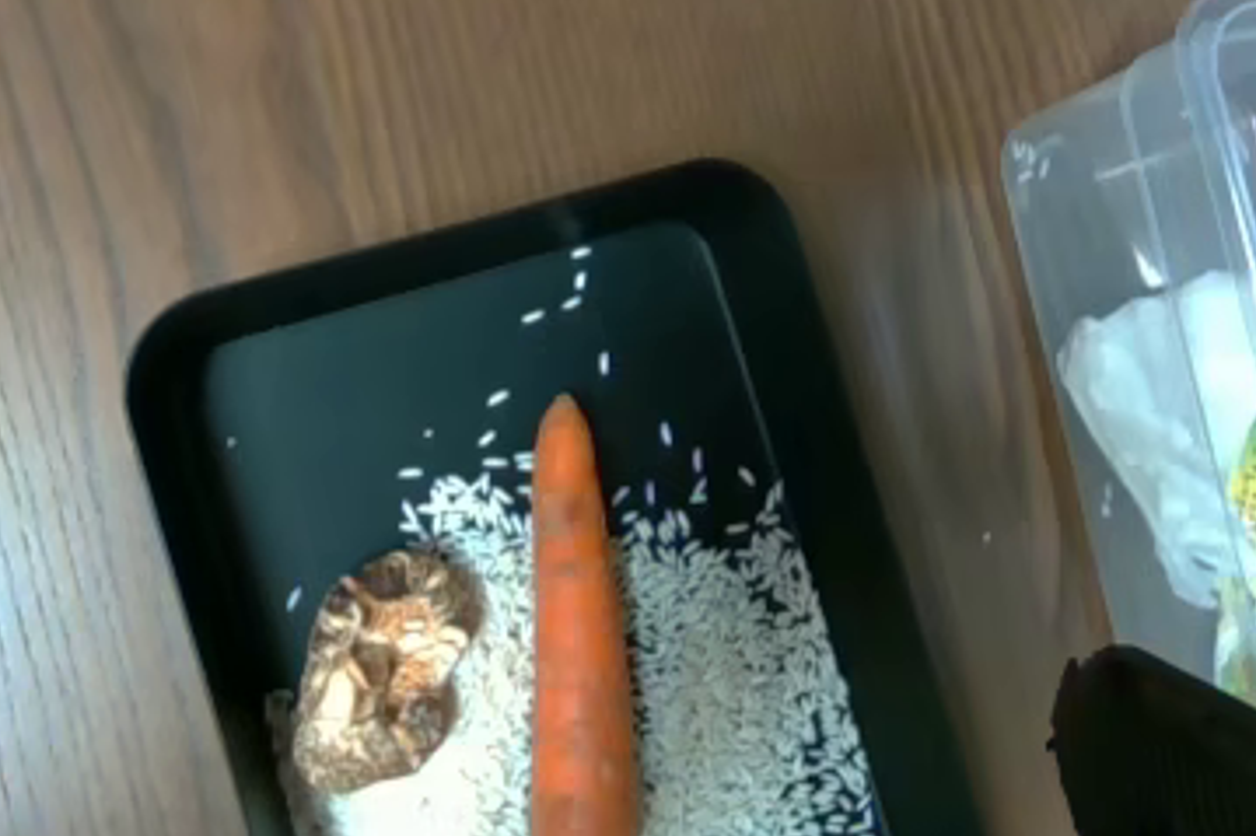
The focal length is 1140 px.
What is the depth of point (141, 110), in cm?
32.3
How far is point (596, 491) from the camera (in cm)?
33.0
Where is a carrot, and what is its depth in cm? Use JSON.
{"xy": [582, 816], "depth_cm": 30.0}
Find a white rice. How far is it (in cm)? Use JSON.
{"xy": [753, 767], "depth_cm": 33.9}
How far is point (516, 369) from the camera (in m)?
0.337
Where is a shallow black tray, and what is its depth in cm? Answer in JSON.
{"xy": [351, 351], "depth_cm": 32.7}
